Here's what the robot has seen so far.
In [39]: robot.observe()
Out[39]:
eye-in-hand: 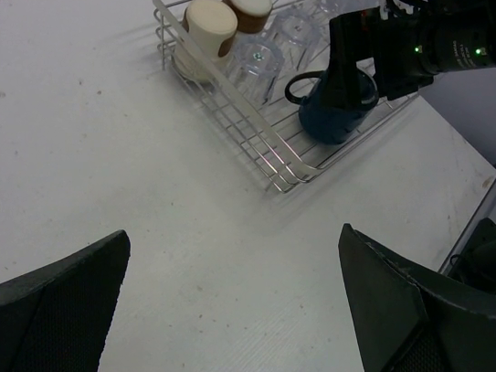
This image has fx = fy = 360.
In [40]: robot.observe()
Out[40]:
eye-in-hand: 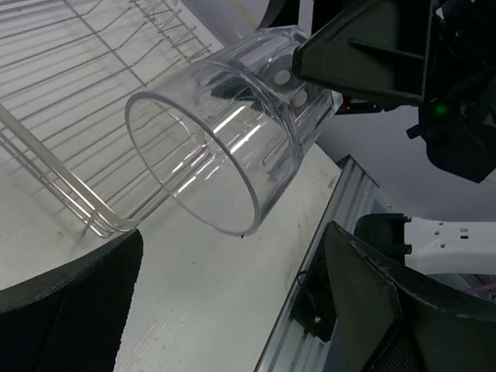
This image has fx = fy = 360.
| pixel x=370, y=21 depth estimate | 186mm |
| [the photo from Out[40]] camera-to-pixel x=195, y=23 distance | 657mm |
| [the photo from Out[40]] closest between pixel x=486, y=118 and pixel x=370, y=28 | pixel x=370, y=28 |
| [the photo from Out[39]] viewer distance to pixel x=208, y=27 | 430mm |
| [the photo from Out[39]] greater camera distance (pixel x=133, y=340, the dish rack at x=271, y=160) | the dish rack at x=271, y=160 |
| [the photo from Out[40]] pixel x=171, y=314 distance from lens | 394mm |
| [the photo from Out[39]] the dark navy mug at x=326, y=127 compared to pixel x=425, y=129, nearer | the dark navy mug at x=326, y=127 |
